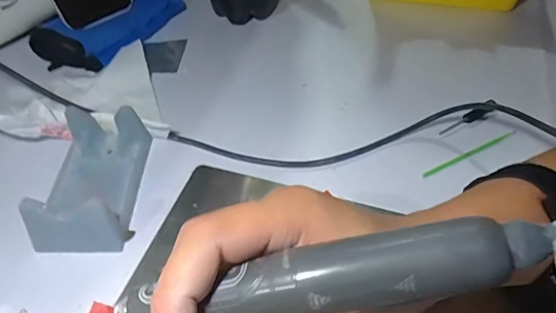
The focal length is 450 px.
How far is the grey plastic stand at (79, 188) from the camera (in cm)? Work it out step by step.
Edges: (73, 106), (73, 252)
Physical size ≈ 10.4 cm
Size in pixels = 252 - 106 = 146 px
Distance = focal length * physical size / size in pixels = 450 * 10.4 / 146 = 32.1 cm
